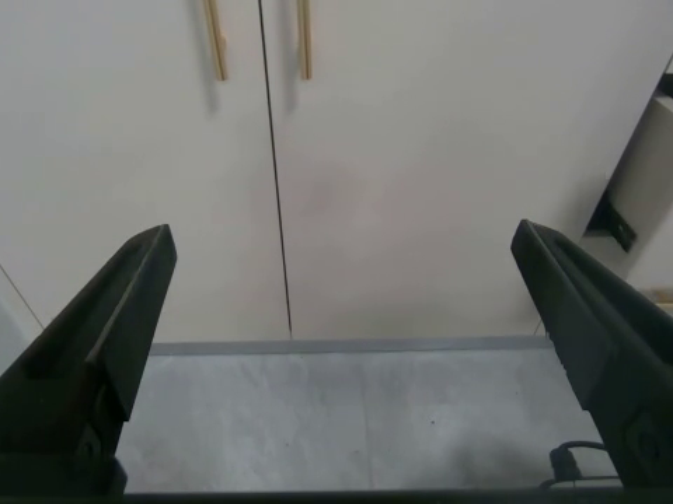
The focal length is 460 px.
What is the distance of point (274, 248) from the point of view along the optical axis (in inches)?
23.38

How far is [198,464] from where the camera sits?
675 mm

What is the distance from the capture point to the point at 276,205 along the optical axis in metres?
0.547

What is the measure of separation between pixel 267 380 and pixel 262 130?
456mm

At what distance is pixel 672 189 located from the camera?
502 millimetres

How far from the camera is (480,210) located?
578 millimetres

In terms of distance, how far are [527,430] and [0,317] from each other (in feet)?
2.626

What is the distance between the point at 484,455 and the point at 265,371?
1.212ft

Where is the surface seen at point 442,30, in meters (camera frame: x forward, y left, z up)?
(0.427, -0.096, 0.203)

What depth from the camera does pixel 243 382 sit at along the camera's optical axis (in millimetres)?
770

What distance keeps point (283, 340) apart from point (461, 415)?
0.308 m

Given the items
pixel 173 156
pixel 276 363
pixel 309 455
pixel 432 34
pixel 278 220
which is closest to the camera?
pixel 432 34

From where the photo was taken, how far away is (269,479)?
66.4 centimetres

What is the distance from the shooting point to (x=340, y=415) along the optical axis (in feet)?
2.411

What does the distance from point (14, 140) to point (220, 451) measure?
0.505 meters

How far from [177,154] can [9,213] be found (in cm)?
22.7

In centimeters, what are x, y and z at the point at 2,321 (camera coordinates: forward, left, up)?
(62.2, 47.6, -9.9)

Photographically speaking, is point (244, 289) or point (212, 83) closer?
point (212, 83)

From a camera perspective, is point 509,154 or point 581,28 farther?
point 509,154

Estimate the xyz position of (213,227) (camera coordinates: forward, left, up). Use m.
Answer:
(0.562, 0.153, 0.030)

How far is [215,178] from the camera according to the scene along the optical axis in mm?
515

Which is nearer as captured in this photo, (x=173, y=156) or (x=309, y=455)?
(x=173, y=156)

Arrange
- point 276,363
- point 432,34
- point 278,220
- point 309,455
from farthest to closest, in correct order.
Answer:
point 276,363 → point 309,455 → point 278,220 → point 432,34
